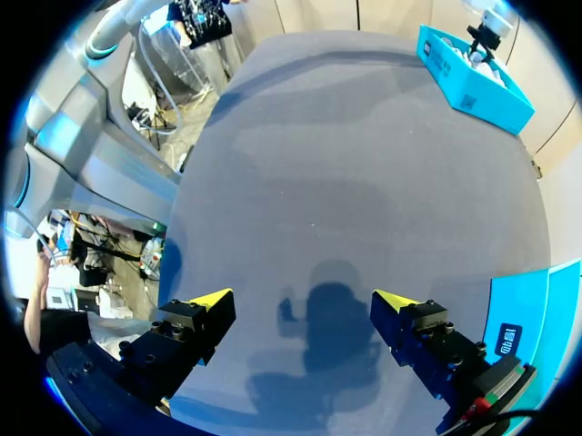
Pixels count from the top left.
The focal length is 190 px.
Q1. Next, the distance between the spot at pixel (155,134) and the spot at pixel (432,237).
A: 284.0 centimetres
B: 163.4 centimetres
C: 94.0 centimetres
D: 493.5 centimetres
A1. A

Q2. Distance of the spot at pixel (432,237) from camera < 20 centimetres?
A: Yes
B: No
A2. B

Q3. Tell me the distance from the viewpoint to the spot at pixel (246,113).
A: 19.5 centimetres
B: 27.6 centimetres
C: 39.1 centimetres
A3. C

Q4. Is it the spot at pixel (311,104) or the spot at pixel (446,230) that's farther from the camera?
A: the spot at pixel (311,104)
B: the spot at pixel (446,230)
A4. A

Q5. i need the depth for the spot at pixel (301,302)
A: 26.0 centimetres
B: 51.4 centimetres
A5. A

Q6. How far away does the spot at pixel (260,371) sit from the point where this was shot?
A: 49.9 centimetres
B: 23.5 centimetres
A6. B

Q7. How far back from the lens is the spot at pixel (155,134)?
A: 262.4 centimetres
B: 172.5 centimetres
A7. B

